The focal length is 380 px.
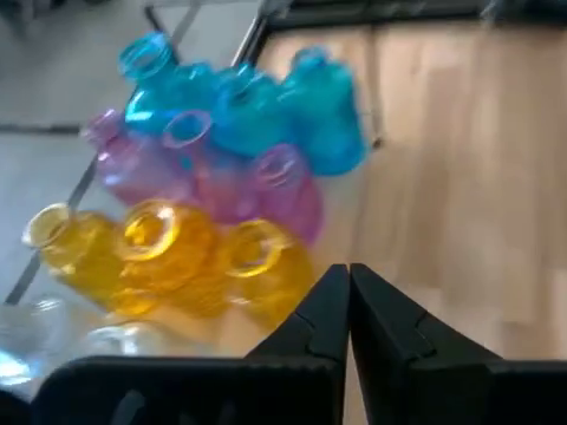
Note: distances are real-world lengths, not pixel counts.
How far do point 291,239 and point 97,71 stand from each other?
8.955 feet

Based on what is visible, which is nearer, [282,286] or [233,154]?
[282,286]

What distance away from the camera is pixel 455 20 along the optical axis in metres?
0.499

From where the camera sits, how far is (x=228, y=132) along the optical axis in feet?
1.055

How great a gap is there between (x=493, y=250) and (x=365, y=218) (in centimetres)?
12.0

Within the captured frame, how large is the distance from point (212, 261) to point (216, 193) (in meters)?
0.062

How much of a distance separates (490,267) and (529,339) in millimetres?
64

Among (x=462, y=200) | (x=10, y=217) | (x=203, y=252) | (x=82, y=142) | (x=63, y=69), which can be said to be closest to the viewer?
(x=203, y=252)

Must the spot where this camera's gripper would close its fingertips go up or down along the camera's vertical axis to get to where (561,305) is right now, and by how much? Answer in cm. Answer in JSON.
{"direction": "down", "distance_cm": 5.3}

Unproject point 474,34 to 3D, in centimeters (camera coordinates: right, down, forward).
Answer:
(24.7, -23.1, 47.6)

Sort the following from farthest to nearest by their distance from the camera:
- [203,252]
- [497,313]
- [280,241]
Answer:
[497,313]
[203,252]
[280,241]

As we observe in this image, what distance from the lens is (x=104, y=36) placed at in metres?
2.786

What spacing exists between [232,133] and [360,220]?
0.151m

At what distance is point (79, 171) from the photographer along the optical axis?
199.2 cm

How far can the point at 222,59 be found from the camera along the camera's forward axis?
85.41 inches

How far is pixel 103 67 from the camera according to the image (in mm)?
2528

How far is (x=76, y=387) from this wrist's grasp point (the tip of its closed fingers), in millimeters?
82

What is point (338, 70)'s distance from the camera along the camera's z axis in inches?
12.20

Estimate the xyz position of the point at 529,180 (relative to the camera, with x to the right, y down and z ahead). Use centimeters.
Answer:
(23.6, -3.1, 34.6)

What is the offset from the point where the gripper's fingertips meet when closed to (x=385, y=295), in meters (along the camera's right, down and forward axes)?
(0.002, -0.002, -0.027)

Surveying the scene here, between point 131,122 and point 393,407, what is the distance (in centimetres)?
30.3

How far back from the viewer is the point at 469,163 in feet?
1.233

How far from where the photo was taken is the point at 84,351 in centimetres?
27.0

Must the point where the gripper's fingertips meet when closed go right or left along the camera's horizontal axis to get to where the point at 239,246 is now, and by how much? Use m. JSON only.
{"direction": "left", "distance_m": 0.046}

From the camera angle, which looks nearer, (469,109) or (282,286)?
(282,286)

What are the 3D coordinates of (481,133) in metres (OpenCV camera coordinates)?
(0.211, -0.084, 0.390)

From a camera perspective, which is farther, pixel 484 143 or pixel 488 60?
pixel 488 60
